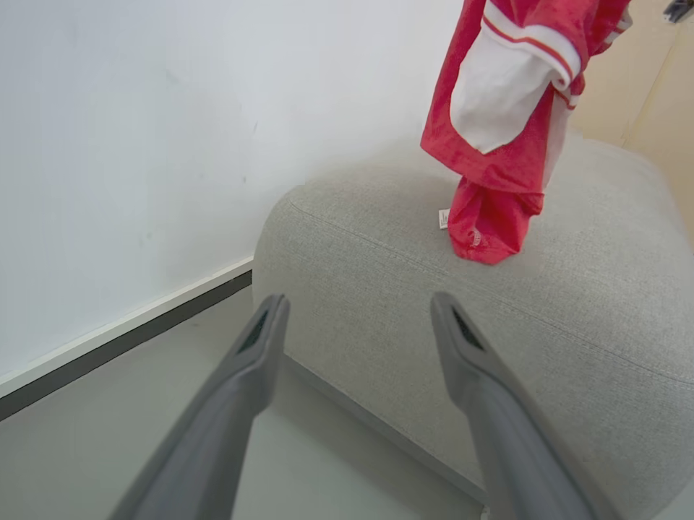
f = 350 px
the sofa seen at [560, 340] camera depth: 31 cm
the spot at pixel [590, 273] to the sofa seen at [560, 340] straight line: 9 cm
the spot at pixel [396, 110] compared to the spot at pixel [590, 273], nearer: The spot at pixel [590, 273]
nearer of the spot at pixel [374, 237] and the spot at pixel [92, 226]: The spot at pixel [374, 237]
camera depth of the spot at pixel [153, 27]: 46 cm
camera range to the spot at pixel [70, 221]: 47 cm
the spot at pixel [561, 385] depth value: 31 cm
